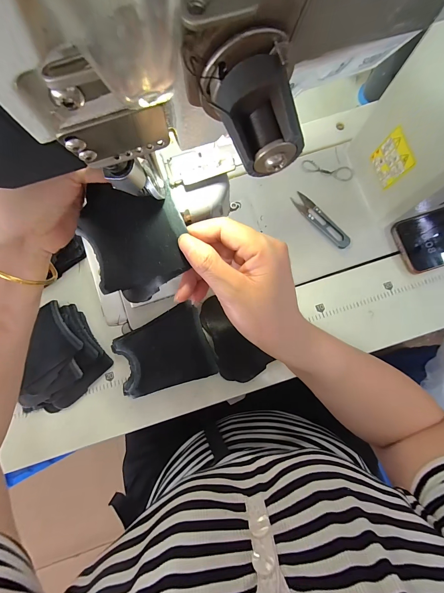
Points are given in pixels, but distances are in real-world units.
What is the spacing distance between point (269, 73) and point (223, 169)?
137 mm

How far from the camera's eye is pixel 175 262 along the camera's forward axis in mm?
218

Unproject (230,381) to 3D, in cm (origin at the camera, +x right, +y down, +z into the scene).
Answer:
(1.1, 11.1, 36.0)

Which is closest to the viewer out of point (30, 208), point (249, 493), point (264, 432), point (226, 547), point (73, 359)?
point (30, 208)

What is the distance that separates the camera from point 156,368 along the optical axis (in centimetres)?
35.2

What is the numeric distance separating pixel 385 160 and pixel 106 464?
0.761 m

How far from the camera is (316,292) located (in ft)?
1.254

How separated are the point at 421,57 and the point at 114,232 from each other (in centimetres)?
32.3

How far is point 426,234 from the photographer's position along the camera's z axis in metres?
0.377

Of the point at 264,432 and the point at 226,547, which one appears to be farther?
the point at 264,432

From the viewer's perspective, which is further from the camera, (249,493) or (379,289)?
(379,289)

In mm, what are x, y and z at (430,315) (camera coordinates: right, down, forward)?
(274, 25, 363)

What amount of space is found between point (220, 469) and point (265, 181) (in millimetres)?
364

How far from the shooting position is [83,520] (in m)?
0.456

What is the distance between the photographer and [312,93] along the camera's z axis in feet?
1.604

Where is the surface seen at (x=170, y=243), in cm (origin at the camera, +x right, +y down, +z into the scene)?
(-4.0, -4.1, 21.5)

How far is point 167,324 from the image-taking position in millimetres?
361

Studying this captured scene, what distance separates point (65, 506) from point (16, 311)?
1.491ft

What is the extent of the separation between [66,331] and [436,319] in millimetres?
483

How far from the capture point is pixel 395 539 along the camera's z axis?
0.576 ft

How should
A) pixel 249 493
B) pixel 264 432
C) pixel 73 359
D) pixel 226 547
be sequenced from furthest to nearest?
pixel 264 432 > pixel 73 359 > pixel 249 493 > pixel 226 547

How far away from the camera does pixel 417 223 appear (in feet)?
1.236

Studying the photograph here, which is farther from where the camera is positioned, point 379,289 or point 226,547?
point 379,289
